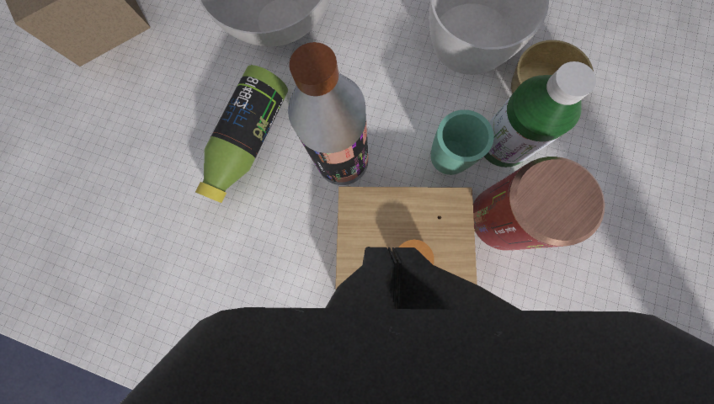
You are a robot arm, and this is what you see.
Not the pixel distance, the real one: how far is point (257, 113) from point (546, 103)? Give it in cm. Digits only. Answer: 28.4
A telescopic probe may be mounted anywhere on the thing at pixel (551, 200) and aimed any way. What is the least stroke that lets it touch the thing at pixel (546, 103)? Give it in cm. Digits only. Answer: 2.4
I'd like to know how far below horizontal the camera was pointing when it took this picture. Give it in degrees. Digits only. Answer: 79
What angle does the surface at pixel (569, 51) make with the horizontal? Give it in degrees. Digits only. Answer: 80
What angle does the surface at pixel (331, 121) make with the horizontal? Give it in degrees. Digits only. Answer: 63
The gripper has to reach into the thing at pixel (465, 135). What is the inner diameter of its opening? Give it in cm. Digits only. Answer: 4.6
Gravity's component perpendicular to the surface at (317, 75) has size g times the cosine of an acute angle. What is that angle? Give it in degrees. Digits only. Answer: 0
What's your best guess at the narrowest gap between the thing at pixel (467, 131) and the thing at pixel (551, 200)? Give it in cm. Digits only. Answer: 2.9
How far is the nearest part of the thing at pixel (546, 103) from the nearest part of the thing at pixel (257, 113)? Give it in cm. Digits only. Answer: 23.9
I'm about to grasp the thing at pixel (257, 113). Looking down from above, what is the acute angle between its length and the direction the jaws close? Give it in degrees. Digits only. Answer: 68
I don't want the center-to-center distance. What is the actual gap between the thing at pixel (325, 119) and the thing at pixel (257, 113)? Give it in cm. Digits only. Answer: 6.1
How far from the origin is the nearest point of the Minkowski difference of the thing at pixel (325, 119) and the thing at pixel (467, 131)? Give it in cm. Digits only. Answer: 7.1
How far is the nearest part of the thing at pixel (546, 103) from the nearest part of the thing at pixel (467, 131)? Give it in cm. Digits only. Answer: 0.9
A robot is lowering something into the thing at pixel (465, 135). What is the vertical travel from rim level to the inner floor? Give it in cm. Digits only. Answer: 5.9
